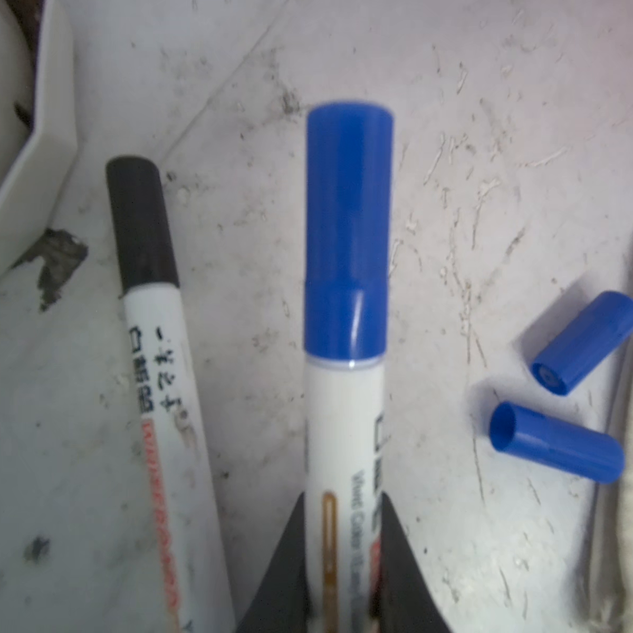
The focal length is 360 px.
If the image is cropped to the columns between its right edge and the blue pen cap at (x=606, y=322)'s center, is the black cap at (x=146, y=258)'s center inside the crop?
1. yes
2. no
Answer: 2.
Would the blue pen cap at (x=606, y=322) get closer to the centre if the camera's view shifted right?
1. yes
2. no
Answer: 1.
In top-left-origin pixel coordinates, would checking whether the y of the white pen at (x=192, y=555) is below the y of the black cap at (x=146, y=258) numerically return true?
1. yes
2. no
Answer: 2.
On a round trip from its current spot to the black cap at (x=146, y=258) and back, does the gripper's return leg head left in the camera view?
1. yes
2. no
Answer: 2.
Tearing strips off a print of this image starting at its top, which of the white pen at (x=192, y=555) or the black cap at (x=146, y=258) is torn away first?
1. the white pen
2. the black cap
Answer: 2.
